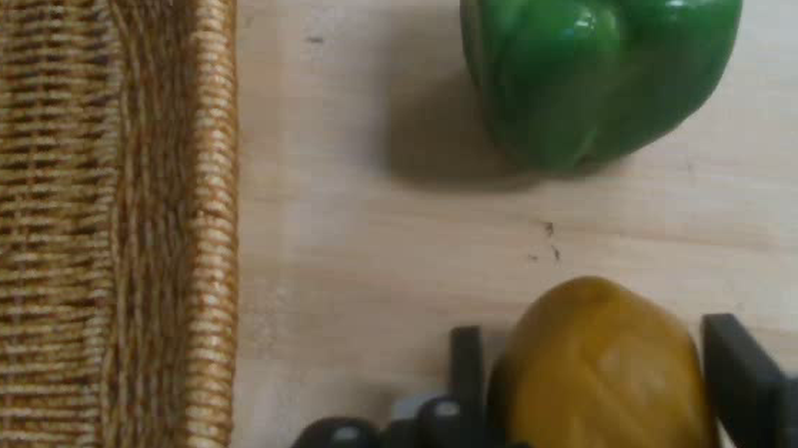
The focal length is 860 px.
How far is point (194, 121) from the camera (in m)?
0.19
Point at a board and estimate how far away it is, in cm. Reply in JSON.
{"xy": [353, 251], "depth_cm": 25.5}
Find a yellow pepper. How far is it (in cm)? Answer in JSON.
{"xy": [608, 395], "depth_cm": 15.6}
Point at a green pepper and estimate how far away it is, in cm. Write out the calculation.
Location: (601, 16)
Opposite edges: (461, 25), (738, 25)
Size in the image = 738 - 461 = 277 px
Physical size: about 7.2 cm
Depth = focal length * physical size / size in the image = 860 * 7.2 / 277 = 22.4 cm
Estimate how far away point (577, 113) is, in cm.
22.8
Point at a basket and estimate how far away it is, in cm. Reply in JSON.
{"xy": [110, 238], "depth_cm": 24.5}
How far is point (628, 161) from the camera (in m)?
0.27
